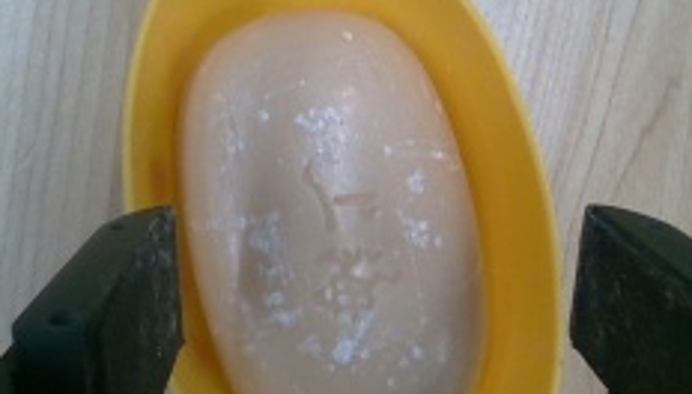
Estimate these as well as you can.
When the surface at x=263, y=383 and the surface at x=574, y=365 are compared by camera distance, the farther is the surface at x=574, y=365.
The actual distance between the surface at x=574, y=365 and the surface at x=117, y=213 is close to 5.0 in.
The depth at the surface at x=577, y=204 is 6.7 in.
Checking the surface at x=117, y=213 against the surface at x=380, y=282, the farther from the camera turns out to be the surface at x=117, y=213.
